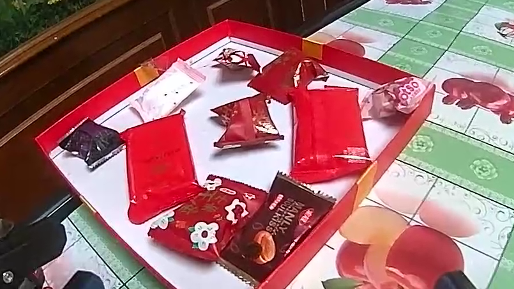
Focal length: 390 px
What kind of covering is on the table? A fruit-patterned tablecloth with green checks.
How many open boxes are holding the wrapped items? There is one open box.
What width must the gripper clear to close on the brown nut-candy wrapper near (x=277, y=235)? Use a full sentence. The real-world width of the brown nut-candy wrapper near (x=277, y=235) is close to 1.4 inches.
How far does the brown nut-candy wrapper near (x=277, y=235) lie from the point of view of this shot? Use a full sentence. Relative to the camera, the brown nut-candy wrapper near (x=277, y=235) sits at a depth of 9.5 inches.
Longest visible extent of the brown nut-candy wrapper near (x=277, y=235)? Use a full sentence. End to end, the brown nut-candy wrapper near (x=277, y=235) spans about 2.7 inches.
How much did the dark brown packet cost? Can't tell from the photo.
